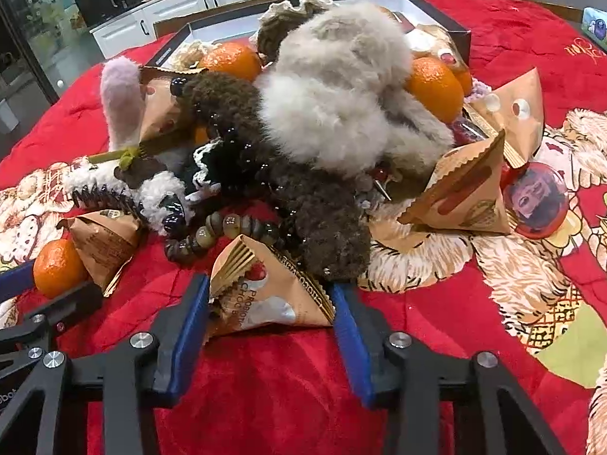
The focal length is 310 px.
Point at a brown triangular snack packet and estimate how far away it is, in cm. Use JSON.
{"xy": [257, 286], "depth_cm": 10.7}
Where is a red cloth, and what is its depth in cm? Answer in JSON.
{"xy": [268, 430], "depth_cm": 9.1}
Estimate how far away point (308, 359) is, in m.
0.107
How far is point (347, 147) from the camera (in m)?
0.108
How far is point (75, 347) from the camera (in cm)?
13.3
